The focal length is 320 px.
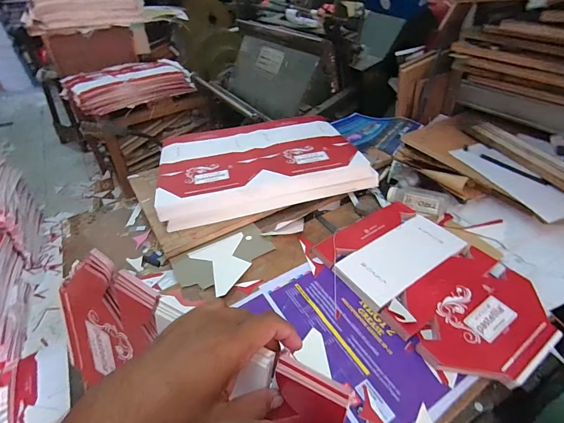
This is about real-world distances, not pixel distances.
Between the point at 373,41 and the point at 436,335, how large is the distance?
124.8 centimetres

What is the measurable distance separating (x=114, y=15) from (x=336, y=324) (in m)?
2.38

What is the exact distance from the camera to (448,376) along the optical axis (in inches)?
19.68

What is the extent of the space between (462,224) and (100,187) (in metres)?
2.46

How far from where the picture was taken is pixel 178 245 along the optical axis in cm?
72.3

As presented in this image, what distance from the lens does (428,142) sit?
953 mm

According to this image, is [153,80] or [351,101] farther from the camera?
[153,80]

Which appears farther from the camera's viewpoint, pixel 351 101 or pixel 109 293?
pixel 351 101

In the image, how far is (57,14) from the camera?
186.3 centimetres

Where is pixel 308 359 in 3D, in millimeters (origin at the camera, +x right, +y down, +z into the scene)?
(43, 243, 527)

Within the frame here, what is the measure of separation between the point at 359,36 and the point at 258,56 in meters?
0.59

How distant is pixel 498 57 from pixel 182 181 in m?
0.88

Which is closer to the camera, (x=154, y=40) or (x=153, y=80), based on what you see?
(x=153, y=80)

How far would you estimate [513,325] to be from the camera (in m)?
0.54

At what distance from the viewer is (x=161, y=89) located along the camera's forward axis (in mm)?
1854

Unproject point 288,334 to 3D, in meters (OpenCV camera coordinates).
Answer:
(0.005, 0.102, 0.266)

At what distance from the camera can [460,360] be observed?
1.649 ft

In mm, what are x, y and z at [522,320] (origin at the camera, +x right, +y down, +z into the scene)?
(405, 184, 540)

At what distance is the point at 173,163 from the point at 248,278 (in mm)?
456

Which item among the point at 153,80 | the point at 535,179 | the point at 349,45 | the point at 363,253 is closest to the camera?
the point at 363,253

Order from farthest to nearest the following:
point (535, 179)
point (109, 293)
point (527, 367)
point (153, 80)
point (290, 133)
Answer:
point (153, 80)
point (290, 133)
point (535, 179)
point (527, 367)
point (109, 293)

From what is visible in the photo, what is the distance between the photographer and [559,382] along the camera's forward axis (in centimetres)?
56.0

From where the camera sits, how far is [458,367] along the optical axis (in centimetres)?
49.6
